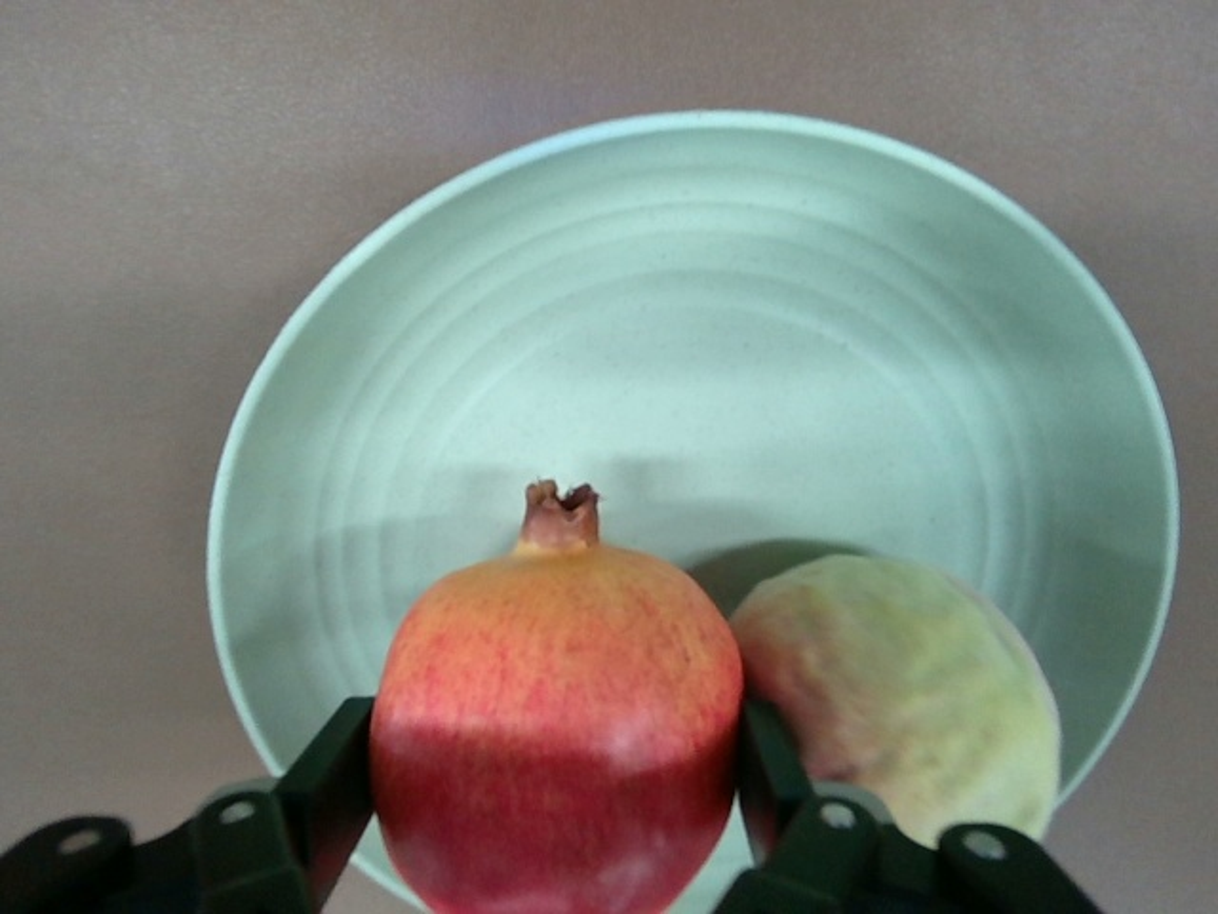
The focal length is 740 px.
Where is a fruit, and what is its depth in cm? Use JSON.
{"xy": [556, 713], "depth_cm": 12.4}
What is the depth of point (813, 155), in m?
0.146
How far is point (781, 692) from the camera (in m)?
0.152
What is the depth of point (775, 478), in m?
0.187
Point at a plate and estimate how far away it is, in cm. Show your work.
Pixel: (775, 328)
Endpoints: (230, 434), (1172, 462)
Size in the image = √((1172 − 230)² + (462 − 434)²) = 942 px
Real size ≈ 20.5 cm
Depth = focal length × real size / size in the image = 740 × 20.5 / 942 = 16.1 cm
